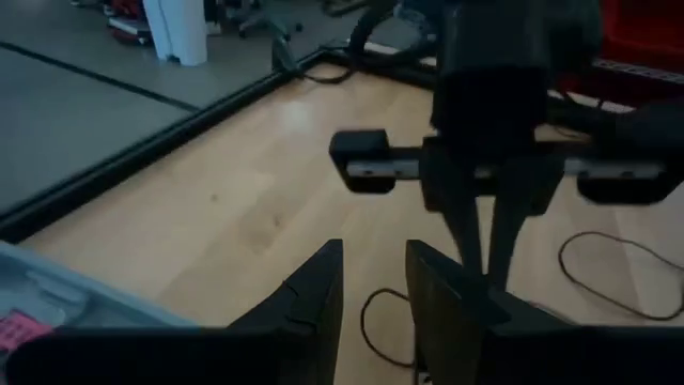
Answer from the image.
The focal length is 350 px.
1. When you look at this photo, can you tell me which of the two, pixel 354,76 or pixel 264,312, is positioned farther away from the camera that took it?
Pixel 354,76
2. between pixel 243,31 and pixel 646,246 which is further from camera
Pixel 243,31
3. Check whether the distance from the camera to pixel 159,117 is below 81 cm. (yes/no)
No
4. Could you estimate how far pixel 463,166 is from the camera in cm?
19 cm
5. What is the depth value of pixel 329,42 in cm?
68 cm
